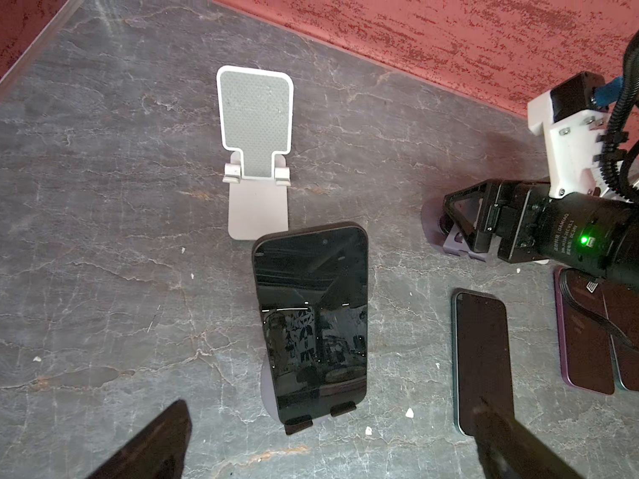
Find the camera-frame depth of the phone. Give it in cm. 18.6
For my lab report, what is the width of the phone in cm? 7.2
